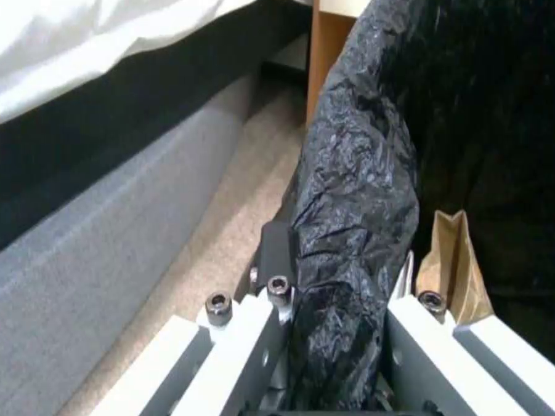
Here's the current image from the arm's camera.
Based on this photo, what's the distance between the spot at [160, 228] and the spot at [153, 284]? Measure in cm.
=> around 7.8 cm
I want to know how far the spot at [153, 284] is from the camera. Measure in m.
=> around 0.537 m
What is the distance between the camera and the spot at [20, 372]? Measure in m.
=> around 0.353 m
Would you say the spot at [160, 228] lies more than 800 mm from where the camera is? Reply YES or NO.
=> NO
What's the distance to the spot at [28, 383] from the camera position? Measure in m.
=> around 0.365 m
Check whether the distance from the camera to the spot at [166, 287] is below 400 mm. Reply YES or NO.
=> NO
